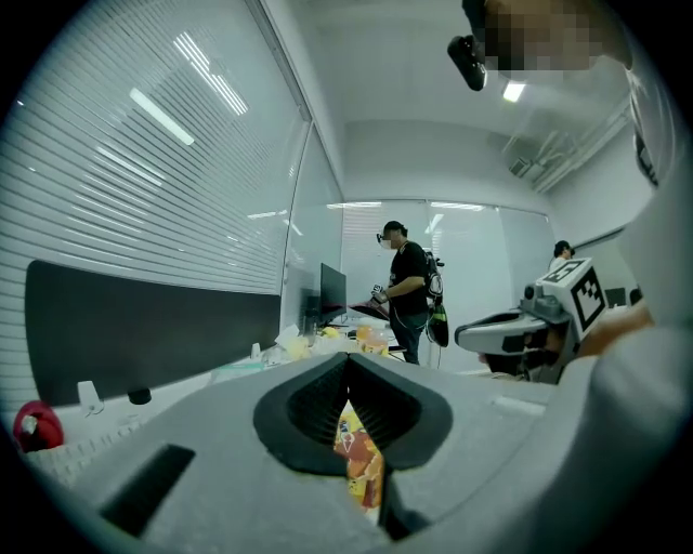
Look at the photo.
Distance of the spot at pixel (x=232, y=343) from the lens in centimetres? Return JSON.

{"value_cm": 45.5}

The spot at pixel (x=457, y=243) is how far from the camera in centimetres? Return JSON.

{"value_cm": 197.0}

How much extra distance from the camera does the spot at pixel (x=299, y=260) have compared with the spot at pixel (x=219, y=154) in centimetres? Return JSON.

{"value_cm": 65.1}

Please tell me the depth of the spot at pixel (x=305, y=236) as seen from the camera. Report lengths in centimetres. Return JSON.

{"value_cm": 112.4}

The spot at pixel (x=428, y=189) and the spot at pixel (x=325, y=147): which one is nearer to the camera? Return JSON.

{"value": "spot at pixel (x=325, y=147)"}

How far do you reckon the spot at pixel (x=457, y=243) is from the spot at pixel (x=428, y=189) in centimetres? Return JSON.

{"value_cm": 88.3}

